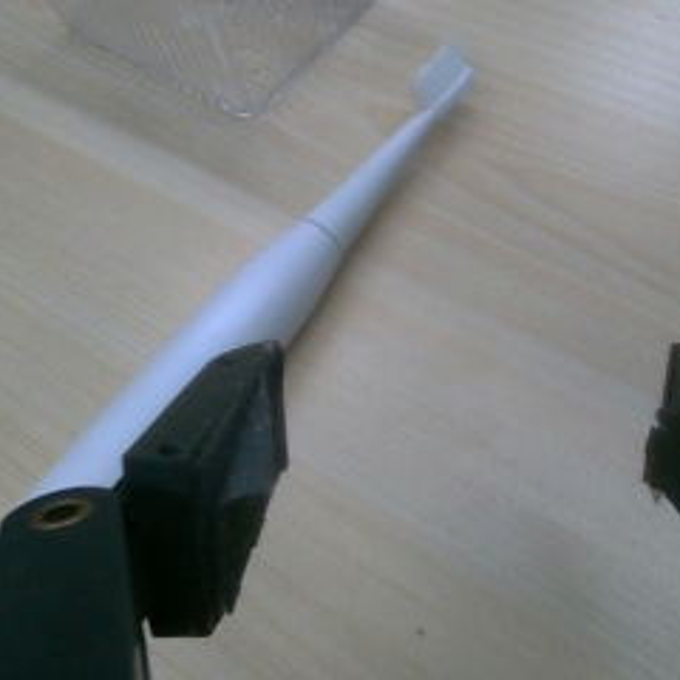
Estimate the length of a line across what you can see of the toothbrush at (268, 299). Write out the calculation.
Physical size ≈ 2.2 cm
Endpoints: (239, 272), (299, 328)
Apparent size = sqrt((299 - 239)^2 + (328 - 272)^2) = 82 px
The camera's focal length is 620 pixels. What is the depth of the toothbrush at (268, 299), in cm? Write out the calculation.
Depth = focal length * physical size / apparent size = 620 * 2.2 / 82 = 16.6 cm
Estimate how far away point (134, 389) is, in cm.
15.4
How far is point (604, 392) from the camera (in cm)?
16.8
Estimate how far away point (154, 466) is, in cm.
6.5
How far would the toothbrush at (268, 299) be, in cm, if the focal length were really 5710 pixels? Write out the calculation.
Depth = focal length * physical size / apparent size = 5710 * 2.2 / 82 = 153.2 cm
